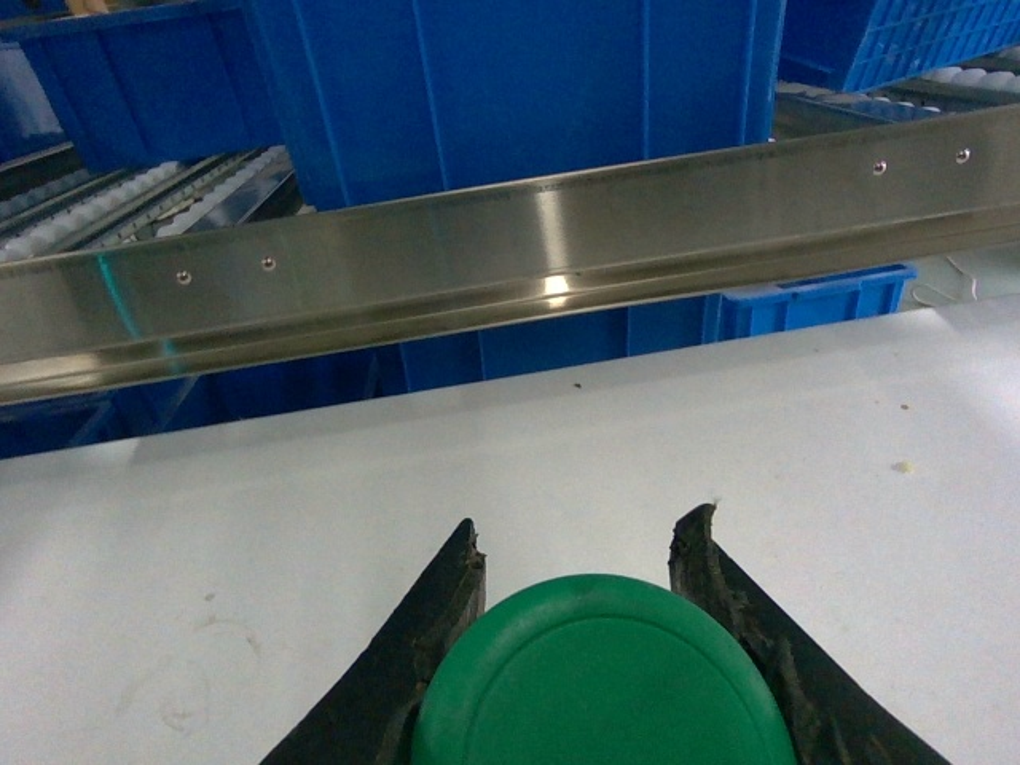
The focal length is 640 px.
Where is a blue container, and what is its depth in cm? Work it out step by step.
Position in the image: (405, 96)
Endpoints: (276, 104), (772, 104)
Span in pixels = 772 - 276 = 496 px
Actual span ≈ 31.5 cm
Distance from the camera = focal length * actual span / span in pixels = 640 * 31.5 / 496 = 40.6 cm
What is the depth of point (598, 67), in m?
0.388
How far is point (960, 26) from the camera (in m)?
0.646
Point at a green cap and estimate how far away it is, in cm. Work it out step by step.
Position in the image: (593, 668)
Endpoints: (439, 670), (756, 670)
Span in pixels = 756 - 439 = 317 px
Actual span ≈ 3.4 cm
Distance from the camera = focal length * actual span / span in pixels = 640 * 3.4 / 317 = 6.9 cm
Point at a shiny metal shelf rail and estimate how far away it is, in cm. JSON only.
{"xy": [260, 302], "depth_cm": 42.8}
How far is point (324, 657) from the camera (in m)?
0.362
